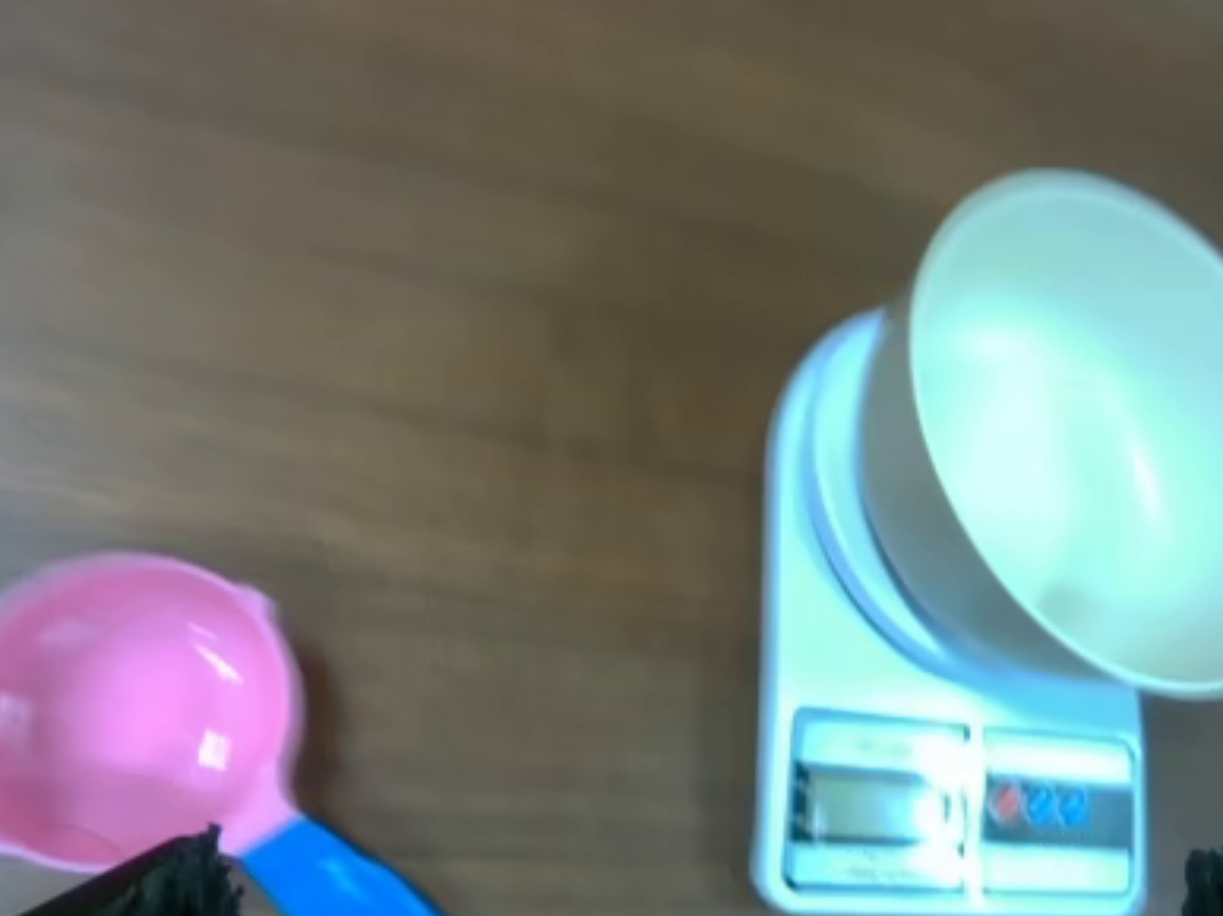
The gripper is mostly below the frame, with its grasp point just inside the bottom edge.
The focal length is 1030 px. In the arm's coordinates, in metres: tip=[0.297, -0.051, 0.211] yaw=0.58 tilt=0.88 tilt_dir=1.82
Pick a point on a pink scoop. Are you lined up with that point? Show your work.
Pink scoop: at (115, 702)
Going straight down, the gripper lands at: (441, 910)
Error right in the picture ≈ -0.088 m
Error up in the picture ≈ 0.049 m
Picture right, in the arm's axes = (cos(yaw), sin(yaw)) = (cos(0.58), sin(0.58)) = (0.836, 0.548)
Picture up, in the arm's axes = (-sin(yaw), cos(yaw)) = (-0.548, 0.836)
Move = error right × picture right + error up × picture up = -0.088 × (0.836, 0.548) + 0.049 × (-0.548, 0.836) = (-0.100, -0.007) m
Target = tip + move = (0.297, -0.051) + (-0.100, -0.007) = (0.197, -0.058) m
Length of the move = √((-0.100)² + (-0.007)²) = 0.100 m
Lined up (within 0.02 m)? 0.100 ≥ 0.02, so no
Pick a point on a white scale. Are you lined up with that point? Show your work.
White scale: at (952, 765)
Going straight down, the gripper lands at: (441, 910)
Error right in the picture ≈ 0.163 m
Error up in the picture ≈ 0.048 m
Picture right, in the arm's axes = (cos(yaw), sin(yaw)) = (cos(0.58), sin(0.58)) = (0.836, 0.548)
Picture up, in the arm's axes = (-sin(yaw), cos(yaw)) = (-0.548, 0.836)
Move = error right × picture right + error up × picture up = 0.163 × (0.836, 0.548) + 0.048 × (-0.548, 0.836) = (0.110, 0.129) m
Target = tip + move = (0.297, -0.051) + (0.110, 0.129) = (0.407, 0.078) m
Length of the move = √(0.110² + 0.129²) = 0.170 m
Lined up (within 0.02 m)? 0.170 ≥ 0.02, so no
